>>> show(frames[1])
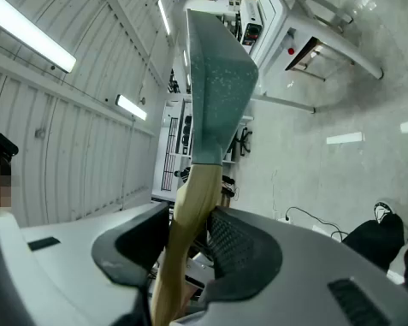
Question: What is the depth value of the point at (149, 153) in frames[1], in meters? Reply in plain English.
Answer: It's 4.27 m away.

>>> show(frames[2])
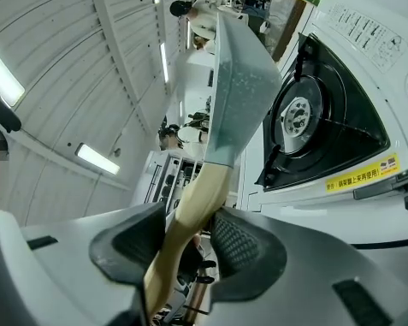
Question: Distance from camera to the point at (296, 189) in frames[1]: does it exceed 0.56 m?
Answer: Yes.

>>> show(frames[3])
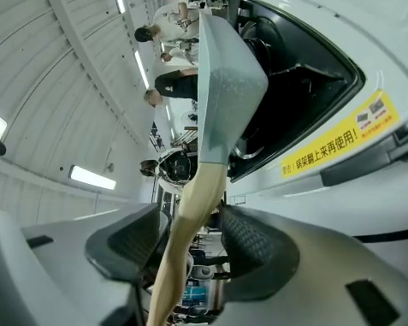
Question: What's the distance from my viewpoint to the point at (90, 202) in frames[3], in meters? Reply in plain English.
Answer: 1.94 m or so.

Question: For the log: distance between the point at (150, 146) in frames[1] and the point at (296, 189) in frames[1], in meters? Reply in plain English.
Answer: roughly 4.23 m

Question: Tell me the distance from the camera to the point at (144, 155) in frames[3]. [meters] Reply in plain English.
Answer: The depth is 4.39 m.

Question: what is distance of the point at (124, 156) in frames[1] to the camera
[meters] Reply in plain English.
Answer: Roughly 2.84 m.

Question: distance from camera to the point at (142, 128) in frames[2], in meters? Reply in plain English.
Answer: About 3.66 m.

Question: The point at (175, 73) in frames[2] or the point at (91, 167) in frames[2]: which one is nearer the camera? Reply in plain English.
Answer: Closer: the point at (91, 167) in frames[2]

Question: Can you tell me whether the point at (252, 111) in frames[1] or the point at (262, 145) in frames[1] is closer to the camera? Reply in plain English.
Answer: The point at (262, 145) in frames[1] is closer to the camera.

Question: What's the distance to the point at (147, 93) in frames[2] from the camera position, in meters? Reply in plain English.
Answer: Roughly 3.10 m.

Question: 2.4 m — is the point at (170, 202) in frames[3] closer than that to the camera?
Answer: No.

